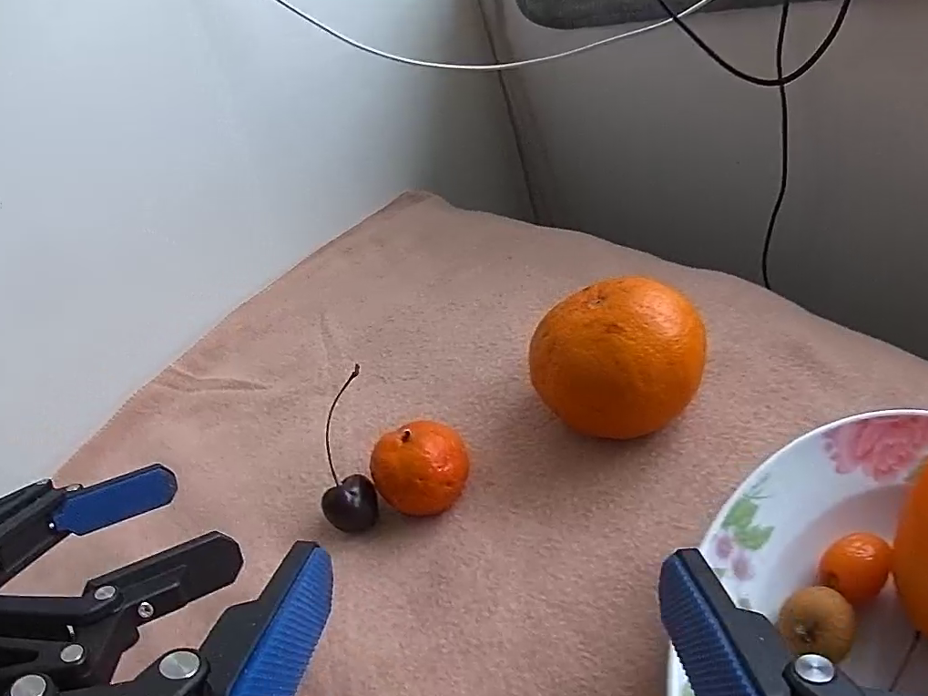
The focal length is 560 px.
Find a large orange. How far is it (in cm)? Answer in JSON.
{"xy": [615, 357], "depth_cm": 19.8}
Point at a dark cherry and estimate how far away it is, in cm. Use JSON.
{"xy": [351, 506], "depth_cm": 22.7}
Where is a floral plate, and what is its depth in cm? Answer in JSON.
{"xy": [842, 476], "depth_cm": 16.8}
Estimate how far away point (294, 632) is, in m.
0.092
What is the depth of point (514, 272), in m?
0.332
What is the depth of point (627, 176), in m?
0.442
